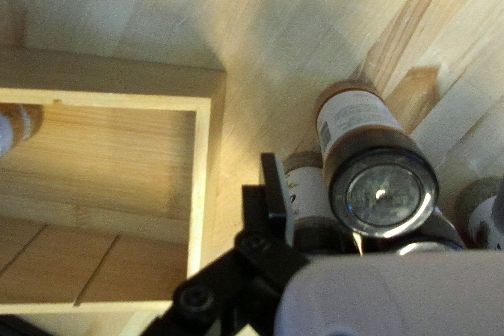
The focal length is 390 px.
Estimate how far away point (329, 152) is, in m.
0.182
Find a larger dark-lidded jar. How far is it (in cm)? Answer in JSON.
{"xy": [379, 176], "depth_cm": 16.1}
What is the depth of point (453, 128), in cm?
25.7
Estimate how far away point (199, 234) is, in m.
0.236
